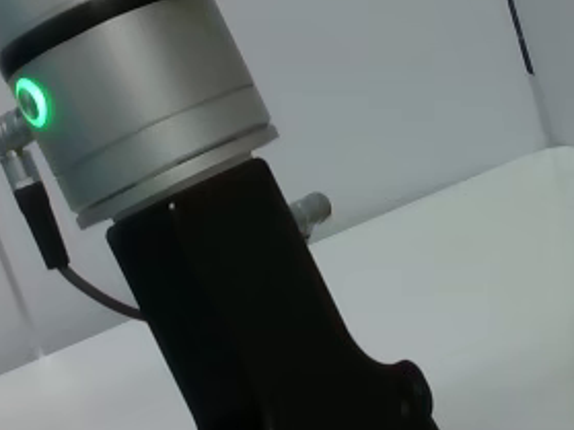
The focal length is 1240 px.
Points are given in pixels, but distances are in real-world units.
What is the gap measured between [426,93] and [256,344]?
2.056 ft

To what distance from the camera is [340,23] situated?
888 mm

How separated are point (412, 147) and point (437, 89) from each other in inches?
1.84

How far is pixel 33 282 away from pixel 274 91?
0.690 ft

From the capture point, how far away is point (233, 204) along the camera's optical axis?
31.1 cm

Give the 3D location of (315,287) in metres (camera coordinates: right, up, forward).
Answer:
(0.007, -0.019, 0.322)

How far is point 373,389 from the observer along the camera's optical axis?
0.328 metres

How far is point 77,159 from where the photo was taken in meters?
0.309

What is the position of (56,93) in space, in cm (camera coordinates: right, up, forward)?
(-5.5, 2.9, 30.6)

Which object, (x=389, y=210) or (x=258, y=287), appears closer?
(x=258, y=287)

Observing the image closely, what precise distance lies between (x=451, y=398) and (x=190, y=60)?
297 millimetres

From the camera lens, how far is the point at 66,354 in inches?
32.58

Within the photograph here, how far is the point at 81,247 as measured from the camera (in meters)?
0.868

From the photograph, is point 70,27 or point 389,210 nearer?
point 70,27

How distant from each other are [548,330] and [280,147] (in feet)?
1.103

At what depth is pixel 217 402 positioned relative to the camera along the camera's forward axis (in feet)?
1.030

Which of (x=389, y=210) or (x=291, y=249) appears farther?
(x=389, y=210)

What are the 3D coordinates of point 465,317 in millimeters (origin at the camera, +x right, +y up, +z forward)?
(94, -54, 653)

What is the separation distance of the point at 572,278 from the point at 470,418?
152 mm

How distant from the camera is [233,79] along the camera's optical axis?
317 mm

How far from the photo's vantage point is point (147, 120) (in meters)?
0.302
